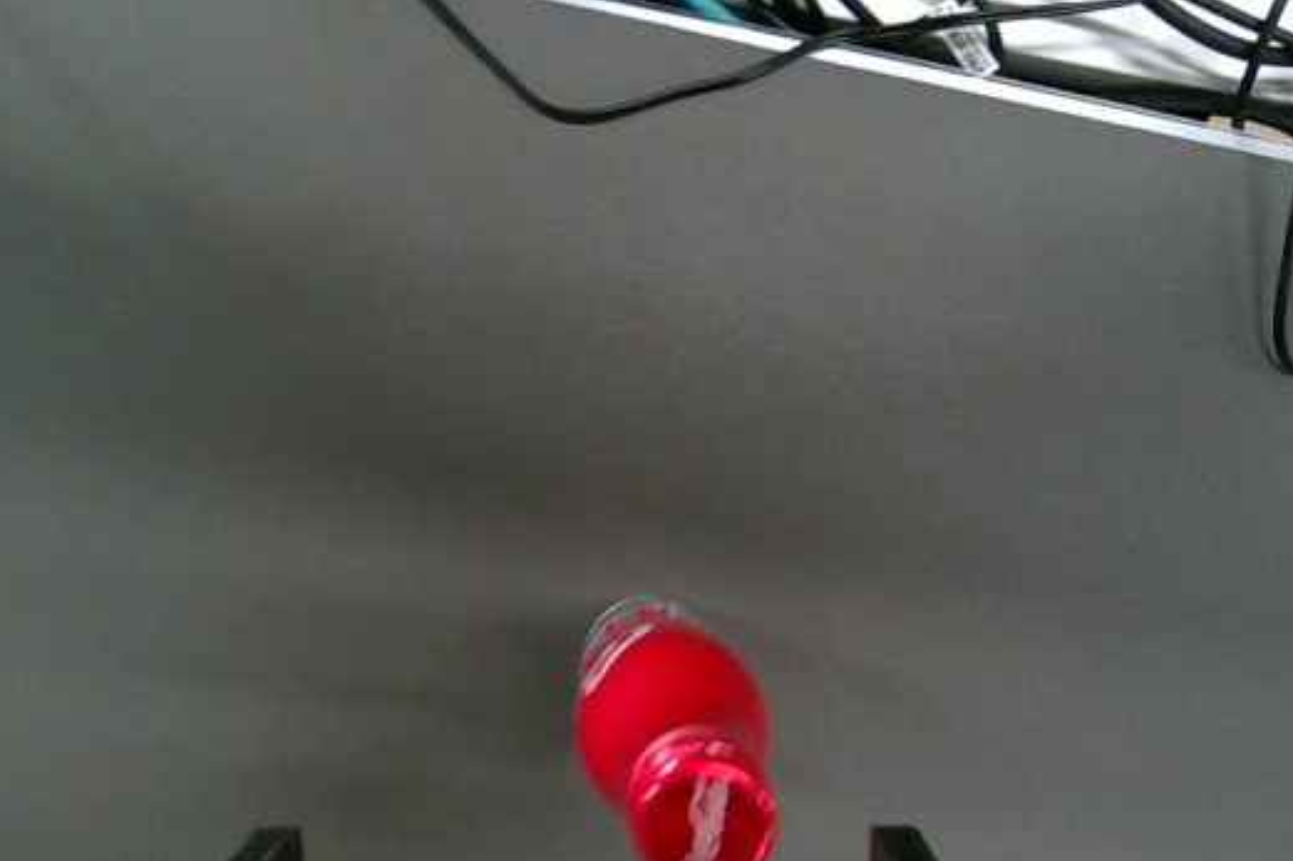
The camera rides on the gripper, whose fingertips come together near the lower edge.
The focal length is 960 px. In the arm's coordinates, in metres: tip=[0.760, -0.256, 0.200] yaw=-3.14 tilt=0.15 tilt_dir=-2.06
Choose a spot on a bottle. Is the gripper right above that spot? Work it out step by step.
Bottle: at (673, 743)
Spot straight below the gripper: (576, 726)
Gap right in the picture ≈ 0.019 m
Gap up in the picture ≈ 0.007 m
Picture right, in the arm's axes = (cos(yaw), sin(yaw)) = (cos(-3.14), sin(-3.14)) = (-1.000, -0.002)
Picture up, in the arm's axes = (-sin(yaw), cos(yaw)) = (0.002, -1.000)
Move = gap right × picture right + gap up × picture up = 0.019 × (-1.000, -0.002) + 0.007 × (0.002, -1.000) = (-0.019, -0.007) m
Target = tip + move = (0.760, -0.256) + (-0.019, -0.007) = (0.741, -0.263) m
Distance to move = √((-0.019)² + (-0.007)²) = 0.02025 m
Lined up (within 0.02 m)? 0.02025 ≥ 0.02, so no
